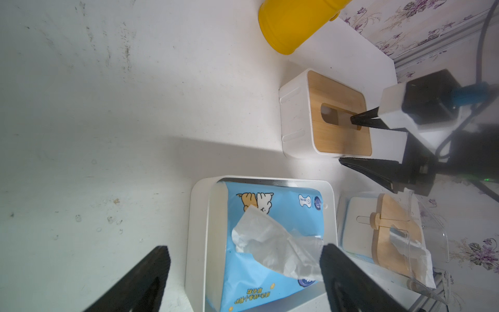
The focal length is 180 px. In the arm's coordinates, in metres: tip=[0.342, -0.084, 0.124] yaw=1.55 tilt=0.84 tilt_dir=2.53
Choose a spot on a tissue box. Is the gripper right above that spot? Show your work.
Tissue box: pixel (332, 107)
Where the gripper would land: (191, 222)
Offset right in the picture ≈ 0.194 m
Offset up in the picture ≈ 0.150 m
Picture right, in the arm's axes = (cos(yaw), sin(yaw)) = (cos(1.55), sin(1.55)) = (0.021, 1.000)
Picture up, in the arm's axes = (-sin(yaw), cos(yaw)) = (-1.000, 0.021)
Move = offset right * picture right + offset up * picture up = 0.194 * (0.021, 1.000) + 0.150 * (-1.000, 0.021) = (-0.146, 0.197) m
New position = tip + move = (0.342, -0.084) + (-0.146, 0.197) = (0.196, 0.113) m
Distance to move = sqrt((-0.146)^2 + 0.197^2) = 0.245 m
Lined up (within 0.02 m)? 0.245 >= 0.02, so no
